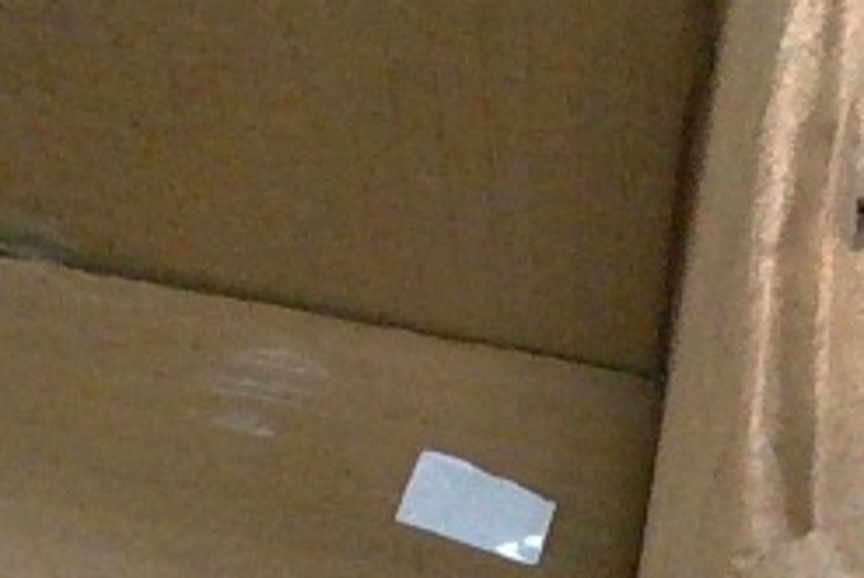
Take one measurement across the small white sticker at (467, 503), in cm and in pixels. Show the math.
Physical size ≈ 3.0 cm
Edge pixels: (410, 484), (545, 531)
Size in the image = √((545 − 410)² + (531 − 484)²) = 143 px
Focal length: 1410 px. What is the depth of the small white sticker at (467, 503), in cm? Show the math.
Depth = focal length × physical size ÷ size in the image = 1410 × 3.0 ÷ 143 = 29.6 cm
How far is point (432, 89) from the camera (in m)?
0.239
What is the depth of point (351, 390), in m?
0.299
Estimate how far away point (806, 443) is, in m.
0.081
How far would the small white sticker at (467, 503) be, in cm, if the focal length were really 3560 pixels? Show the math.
Depth = focal length × physical size ÷ size in the image = 3560 × 3.0 ÷ 143 = 74.7 cm
